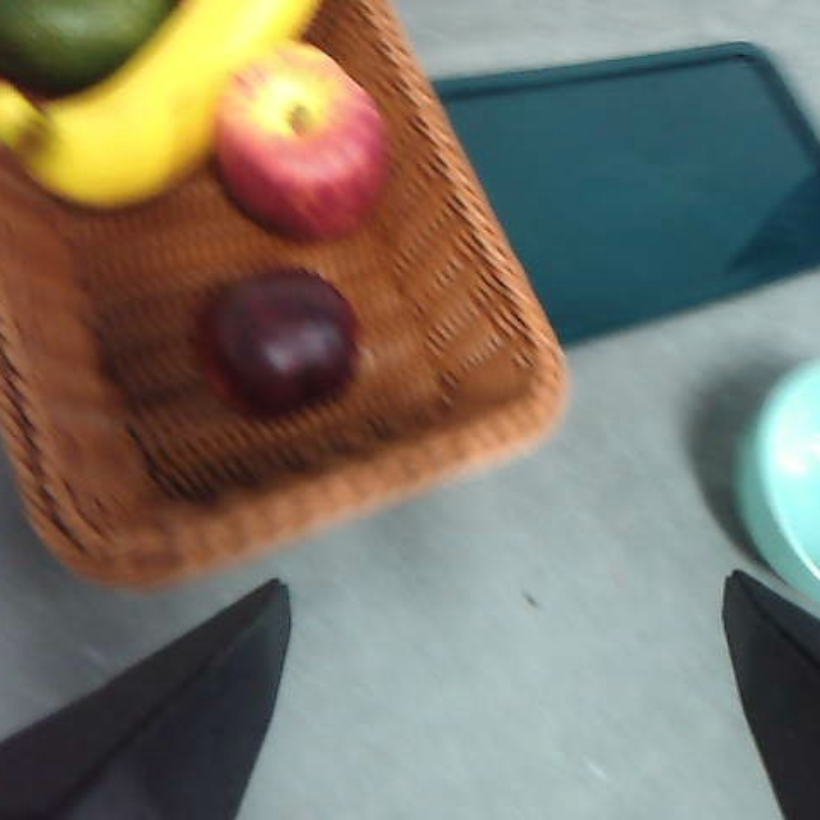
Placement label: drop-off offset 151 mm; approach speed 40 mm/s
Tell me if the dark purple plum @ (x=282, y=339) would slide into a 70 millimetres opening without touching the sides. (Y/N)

Y

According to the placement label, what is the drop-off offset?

151 mm

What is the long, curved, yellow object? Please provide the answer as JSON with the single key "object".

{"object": "banana"}

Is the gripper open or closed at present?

It is open.

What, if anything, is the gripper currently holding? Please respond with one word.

Nothing

